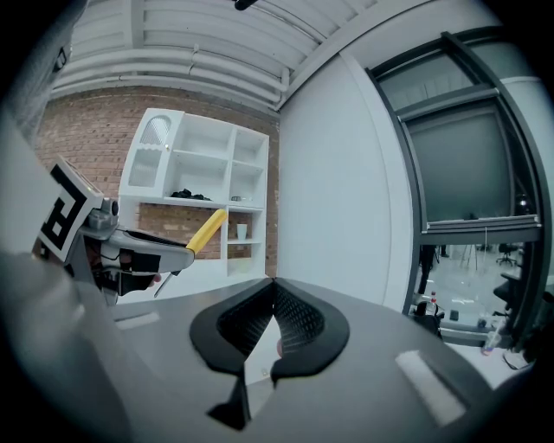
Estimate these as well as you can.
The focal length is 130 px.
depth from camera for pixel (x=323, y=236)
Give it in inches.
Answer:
35.8 inches
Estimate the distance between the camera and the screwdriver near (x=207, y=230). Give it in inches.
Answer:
6.5 inches
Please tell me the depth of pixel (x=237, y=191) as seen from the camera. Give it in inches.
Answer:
44.6 inches
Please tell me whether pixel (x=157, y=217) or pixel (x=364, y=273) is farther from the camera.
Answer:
Pixel (x=157, y=217)
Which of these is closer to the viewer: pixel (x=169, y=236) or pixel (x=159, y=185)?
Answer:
Pixel (x=159, y=185)
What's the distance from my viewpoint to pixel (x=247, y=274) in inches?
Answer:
35.8 inches
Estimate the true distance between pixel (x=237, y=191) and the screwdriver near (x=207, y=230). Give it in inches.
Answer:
40.8 inches
